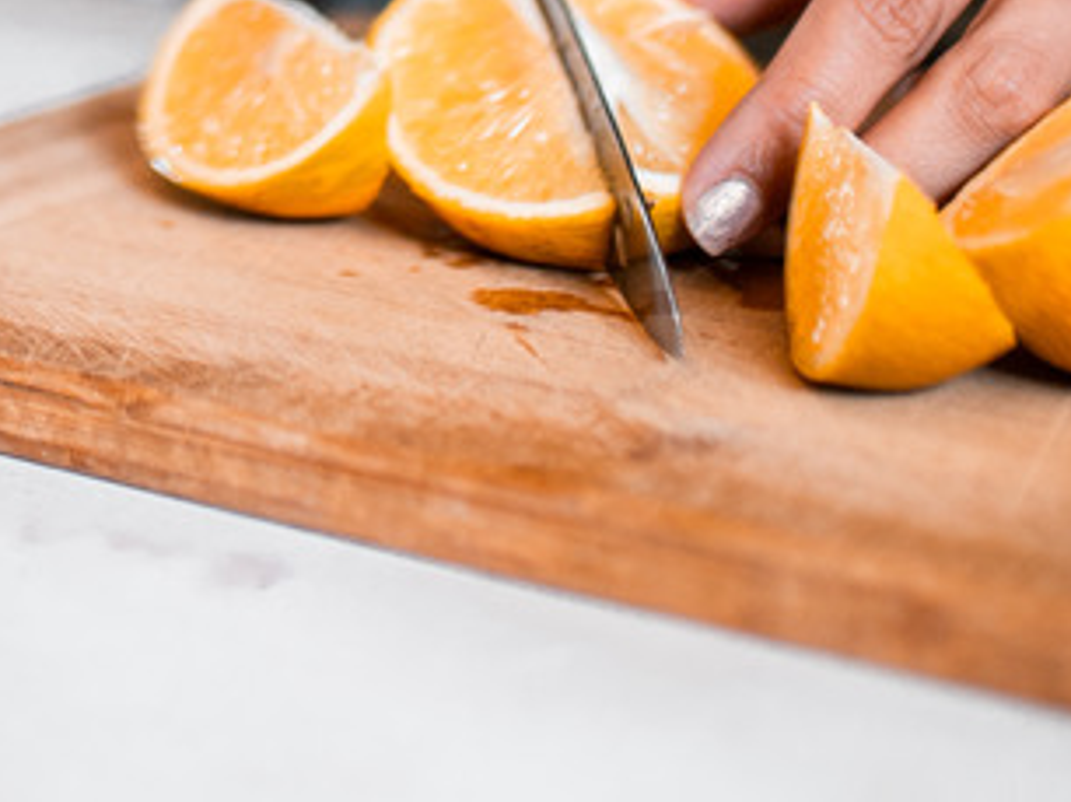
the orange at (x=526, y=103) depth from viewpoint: 64.5 centimetres.
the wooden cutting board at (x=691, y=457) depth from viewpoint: 54.0 centimetres.
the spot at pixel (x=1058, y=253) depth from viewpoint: 54.0 centimetres.
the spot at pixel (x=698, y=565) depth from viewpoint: 51.6 centimetres.
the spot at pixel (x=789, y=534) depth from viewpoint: 51.3 centimetres.
